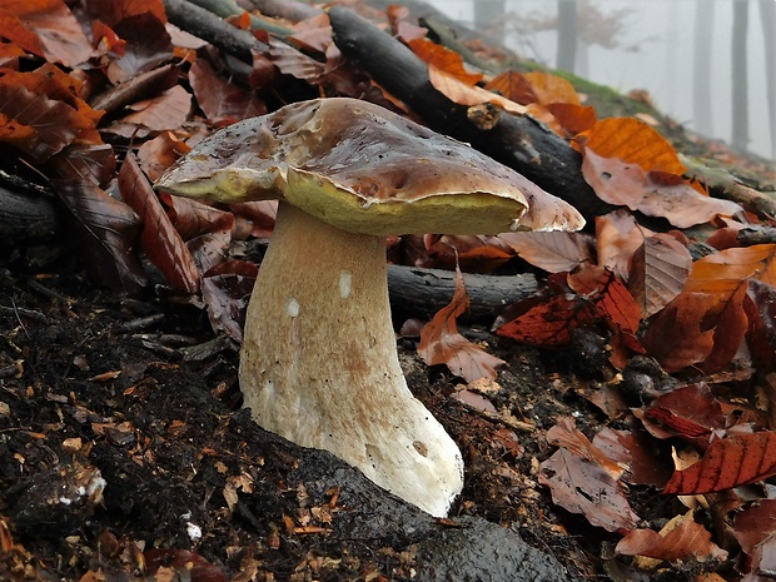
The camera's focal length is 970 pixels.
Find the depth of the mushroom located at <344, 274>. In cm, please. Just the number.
33
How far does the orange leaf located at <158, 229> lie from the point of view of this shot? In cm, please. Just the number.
37
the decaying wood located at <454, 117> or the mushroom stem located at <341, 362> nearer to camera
mushroom stem
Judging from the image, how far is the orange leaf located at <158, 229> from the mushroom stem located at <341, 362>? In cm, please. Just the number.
9
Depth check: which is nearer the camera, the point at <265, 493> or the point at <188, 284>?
point at <265, 493>
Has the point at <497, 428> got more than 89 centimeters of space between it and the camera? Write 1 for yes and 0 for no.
0
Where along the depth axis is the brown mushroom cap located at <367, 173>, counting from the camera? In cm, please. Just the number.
28
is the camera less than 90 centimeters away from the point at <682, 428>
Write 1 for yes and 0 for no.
1
